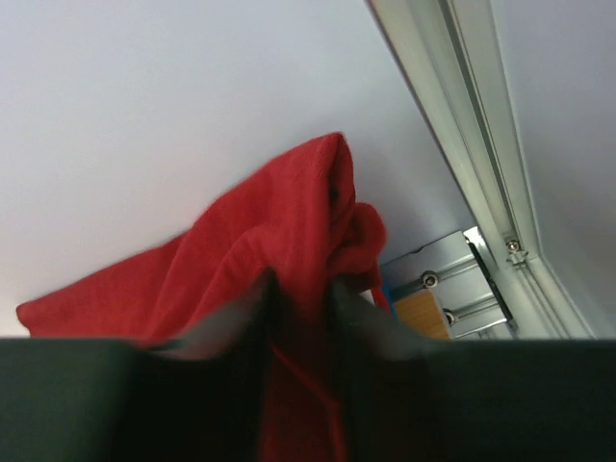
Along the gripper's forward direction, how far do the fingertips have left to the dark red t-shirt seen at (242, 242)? 0.017 metres.
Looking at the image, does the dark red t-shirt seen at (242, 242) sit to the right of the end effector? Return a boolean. False
